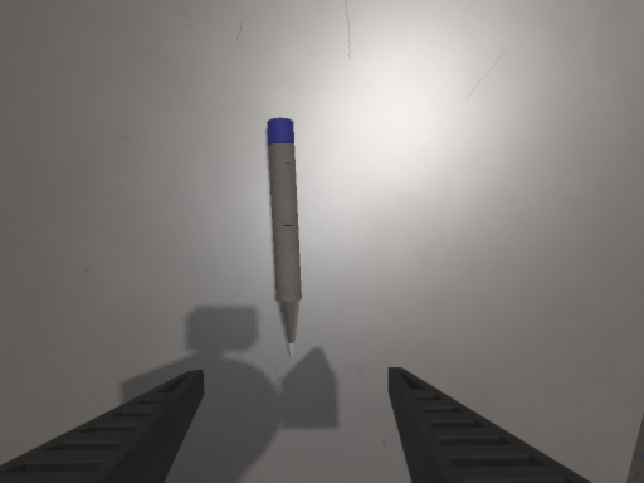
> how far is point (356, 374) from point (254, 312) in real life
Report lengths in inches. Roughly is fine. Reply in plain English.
Best guess: 3 inches.
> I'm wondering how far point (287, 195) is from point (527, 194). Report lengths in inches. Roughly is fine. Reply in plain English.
The distance is about 6 inches.
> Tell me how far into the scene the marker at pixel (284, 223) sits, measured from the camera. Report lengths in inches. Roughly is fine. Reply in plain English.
9 inches, roughly.
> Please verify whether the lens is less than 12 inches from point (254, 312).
Yes.
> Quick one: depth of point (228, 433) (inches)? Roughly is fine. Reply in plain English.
Looks like 10 inches.
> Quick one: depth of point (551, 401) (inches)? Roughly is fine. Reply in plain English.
Somewhere near 10 inches.
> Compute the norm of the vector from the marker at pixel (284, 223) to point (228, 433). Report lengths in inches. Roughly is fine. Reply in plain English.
About 6 inches, straight-line.
